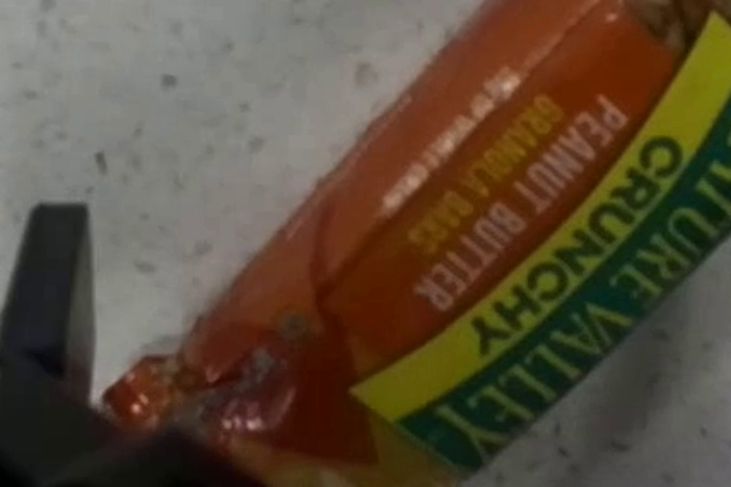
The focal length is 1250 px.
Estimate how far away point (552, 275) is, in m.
0.163
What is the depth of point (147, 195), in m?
0.180
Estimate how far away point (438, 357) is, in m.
0.165
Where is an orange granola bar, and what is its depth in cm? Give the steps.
Position in the image: (521, 188)
Edges: (424, 69), (664, 295)
Apparent span = sqrt((664 - 424)^2 + (295 - 69)^2) = 330 px
True span: about 4.3 cm
Depth = focal length * true span / apparent span = 1250 * 4.3 / 330 = 16.3 cm
